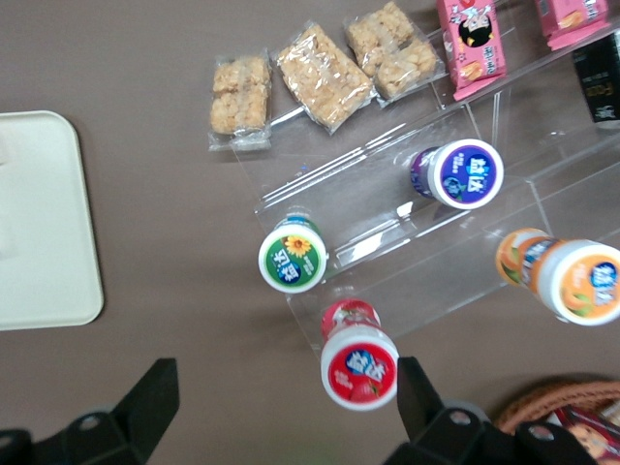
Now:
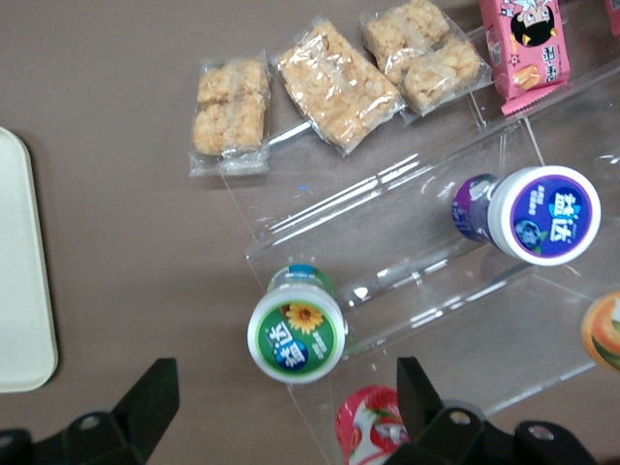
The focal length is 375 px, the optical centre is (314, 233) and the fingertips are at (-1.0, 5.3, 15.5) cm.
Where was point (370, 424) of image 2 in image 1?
[343, 317]
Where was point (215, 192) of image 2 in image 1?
[228, 164]
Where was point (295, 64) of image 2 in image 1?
[291, 60]
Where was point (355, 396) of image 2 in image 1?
[334, 305]
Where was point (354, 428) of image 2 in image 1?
[332, 321]
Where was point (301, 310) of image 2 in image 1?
[296, 241]
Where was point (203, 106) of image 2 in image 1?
[218, 94]
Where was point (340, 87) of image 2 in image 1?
[327, 79]
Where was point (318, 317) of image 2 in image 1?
[307, 245]
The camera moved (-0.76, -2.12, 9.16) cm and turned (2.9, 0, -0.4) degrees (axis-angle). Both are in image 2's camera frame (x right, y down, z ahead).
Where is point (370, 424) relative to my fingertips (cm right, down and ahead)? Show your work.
Same point in image 1: (343, 317)
Lens distortion: small
Without the rotation = (343, 317) rotated by (-2.9, 0, 0.4) degrees = (343, 337)
Parallax in y = 337 - 424 = -87 px
Pixels from centre = 337 - 233 = 104 px
Depth = (focal length * move down - pixels from centre * move ahead) / parallax = (375 * (-2.12) - 104 * 9.16) / (-87) = (-795 - 952.64) / (-87) = -1747.64 / (-87) = 20.1 cm
Right of the camera ~ 3.0 cm
Down from the camera ~ 10.4 cm
From the fingertips = (right, down, depth) - fingertips = (3.0, 10.4, 20.1) - (-1.0, 5.3, 15.5) = (4.0, 5.1, 4.6) cm
Between the fingers? no
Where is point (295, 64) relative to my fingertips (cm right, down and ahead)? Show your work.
Same point in image 1: (291, 60)
Lens distortion: small
Without the rotation = (291, 60) rotated by (-2.9, 0, 0.4) degrees = (293, 82)
Parallax in y = 82 - 64 = 18 px
Pixels from centre = 82 - 233 = -151 px
Depth = (focal length * move down - pixels from centre * move ahead) / parallax = (375 * (-2.12) - (-151) * 9.16) / 18 = (-795 - (-1383.16)) / 18 = 588.16 / 18 = 32.7 cm
Right of the camera ~ -1.6 cm
Down from the camera ~ -14.9 cm
From the fingertips = (right, down, depth) - fingertips = (-1.6, -14.9, 32.7) - (-1.0, 5.3, 15.5) = (-0.6, -20.2, 17.2) cm
Between the fingers? no
